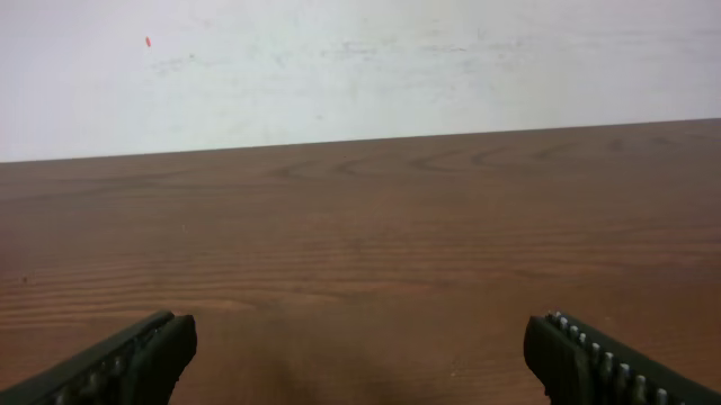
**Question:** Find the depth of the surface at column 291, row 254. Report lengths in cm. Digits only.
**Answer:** 37.4

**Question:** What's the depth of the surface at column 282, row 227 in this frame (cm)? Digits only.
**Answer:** 41.2

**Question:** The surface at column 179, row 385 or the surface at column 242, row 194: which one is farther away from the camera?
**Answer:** surface at column 242, row 194

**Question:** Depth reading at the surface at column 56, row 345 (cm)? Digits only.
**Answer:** 28.5

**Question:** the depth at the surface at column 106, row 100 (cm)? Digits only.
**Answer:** 53.6

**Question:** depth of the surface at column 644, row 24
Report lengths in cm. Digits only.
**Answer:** 58.1

